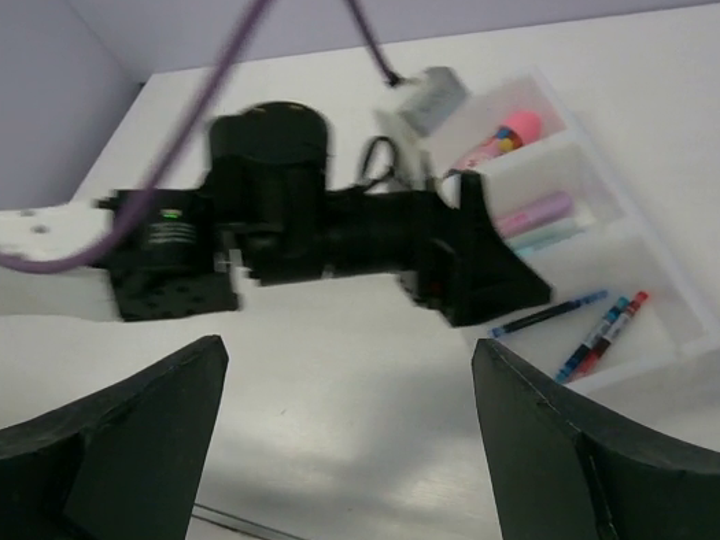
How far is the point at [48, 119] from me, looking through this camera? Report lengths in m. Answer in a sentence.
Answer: From where the picture was taken, the point at [48, 119] is about 0.958m away.
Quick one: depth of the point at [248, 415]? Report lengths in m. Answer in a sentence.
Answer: The point at [248, 415] appears at a camera distance of 0.571m.
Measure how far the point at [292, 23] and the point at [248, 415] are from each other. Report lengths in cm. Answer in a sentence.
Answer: Measured in 3D, the distance from the point at [292, 23] to the point at [248, 415] is 64.3cm.
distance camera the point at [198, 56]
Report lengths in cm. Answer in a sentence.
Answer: Looking through the camera, the point at [198, 56] is about 101.6cm away.
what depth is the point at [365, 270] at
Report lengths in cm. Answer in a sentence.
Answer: From the viewpoint of this photo, the point at [365, 270] is 32.4cm away.
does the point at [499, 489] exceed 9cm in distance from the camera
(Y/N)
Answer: Y.
